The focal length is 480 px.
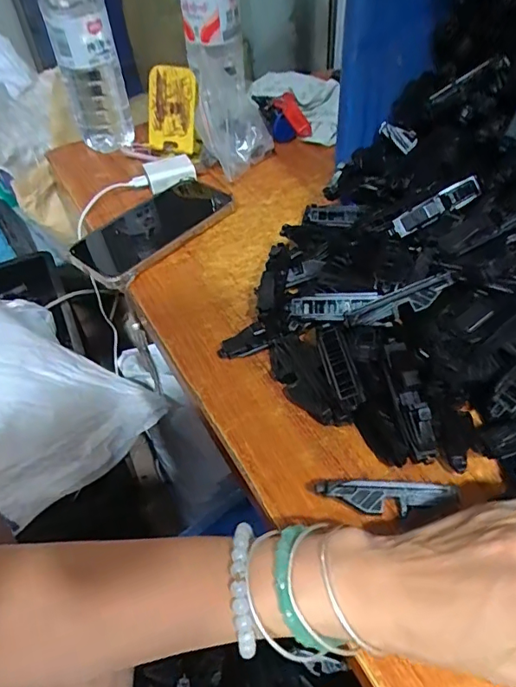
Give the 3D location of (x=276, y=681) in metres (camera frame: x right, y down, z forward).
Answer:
(0.024, 0.433, 0.621)

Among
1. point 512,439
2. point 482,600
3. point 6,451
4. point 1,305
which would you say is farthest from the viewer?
point 1,305

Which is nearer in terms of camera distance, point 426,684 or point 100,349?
point 426,684

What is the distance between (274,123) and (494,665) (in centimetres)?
56.4

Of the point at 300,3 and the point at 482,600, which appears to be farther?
the point at 300,3

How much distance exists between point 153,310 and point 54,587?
24.6 centimetres

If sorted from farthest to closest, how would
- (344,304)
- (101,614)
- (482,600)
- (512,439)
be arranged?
(344,304) > (512,439) > (101,614) > (482,600)

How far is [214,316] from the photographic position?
413 mm

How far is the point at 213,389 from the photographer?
35.7cm

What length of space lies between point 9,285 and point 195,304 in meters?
0.716

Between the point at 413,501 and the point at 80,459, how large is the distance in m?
0.434

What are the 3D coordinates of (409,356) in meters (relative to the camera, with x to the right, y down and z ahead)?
(0.096, 0.009, 0.309)

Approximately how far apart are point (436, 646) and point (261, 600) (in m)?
0.078

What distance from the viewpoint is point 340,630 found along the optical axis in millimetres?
224

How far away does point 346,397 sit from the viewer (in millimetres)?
298

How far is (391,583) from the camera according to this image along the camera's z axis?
22.0 centimetres

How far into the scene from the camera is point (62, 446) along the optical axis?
1.917ft

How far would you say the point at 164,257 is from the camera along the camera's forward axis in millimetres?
461

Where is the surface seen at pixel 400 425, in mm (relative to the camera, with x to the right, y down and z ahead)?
(89, 51, 303)

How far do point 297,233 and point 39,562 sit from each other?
13.14 inches

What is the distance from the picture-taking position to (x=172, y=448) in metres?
0.836

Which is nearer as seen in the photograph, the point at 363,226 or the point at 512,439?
the point at 512,439

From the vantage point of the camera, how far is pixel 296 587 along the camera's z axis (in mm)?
225
